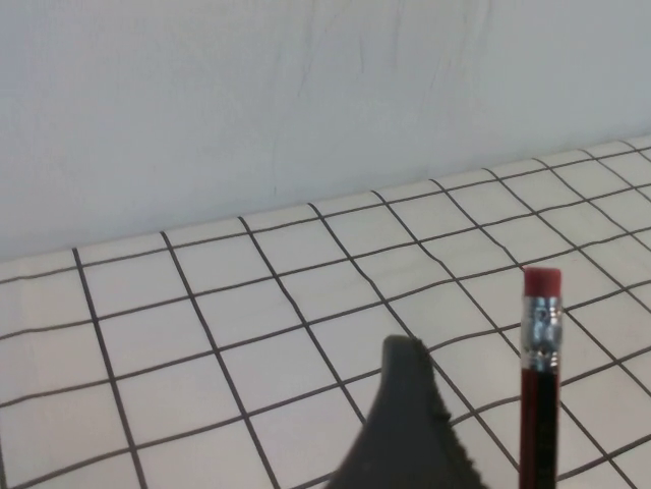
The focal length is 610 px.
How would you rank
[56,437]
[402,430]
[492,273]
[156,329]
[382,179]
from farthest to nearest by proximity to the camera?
[382,179] > [492,273] > [156,329] > [56,437] > [402,430]

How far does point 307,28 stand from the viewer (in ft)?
0.981

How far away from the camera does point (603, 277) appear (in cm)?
35.5

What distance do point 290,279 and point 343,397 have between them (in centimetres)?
7.6

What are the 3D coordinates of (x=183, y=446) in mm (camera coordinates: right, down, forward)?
(-52, 74, 236)

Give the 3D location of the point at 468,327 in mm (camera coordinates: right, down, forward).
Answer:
(75, 38, 312)

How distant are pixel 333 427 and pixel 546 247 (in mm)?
191

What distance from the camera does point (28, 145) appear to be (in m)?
0.275

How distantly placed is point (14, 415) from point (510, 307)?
0.237 metres

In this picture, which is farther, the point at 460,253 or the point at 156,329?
the point at 460,253

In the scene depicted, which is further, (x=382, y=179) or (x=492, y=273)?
(x=382, y=179)

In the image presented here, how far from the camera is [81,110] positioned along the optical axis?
276mm

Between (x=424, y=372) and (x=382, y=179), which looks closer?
(x=424, y=372)

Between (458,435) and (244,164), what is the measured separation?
0.178m

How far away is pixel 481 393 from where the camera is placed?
0.280 metres

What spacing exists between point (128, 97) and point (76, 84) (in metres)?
0.023

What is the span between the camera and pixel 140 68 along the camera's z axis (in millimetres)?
275

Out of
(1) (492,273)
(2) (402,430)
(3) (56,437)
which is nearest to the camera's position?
(2) (402,430)

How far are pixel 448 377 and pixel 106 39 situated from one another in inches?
8.27

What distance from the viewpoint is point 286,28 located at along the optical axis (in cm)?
29.4

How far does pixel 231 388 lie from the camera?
0.855ft

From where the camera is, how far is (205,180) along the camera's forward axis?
1.095ft

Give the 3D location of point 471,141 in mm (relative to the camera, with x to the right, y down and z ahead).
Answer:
(102, -74, 414)
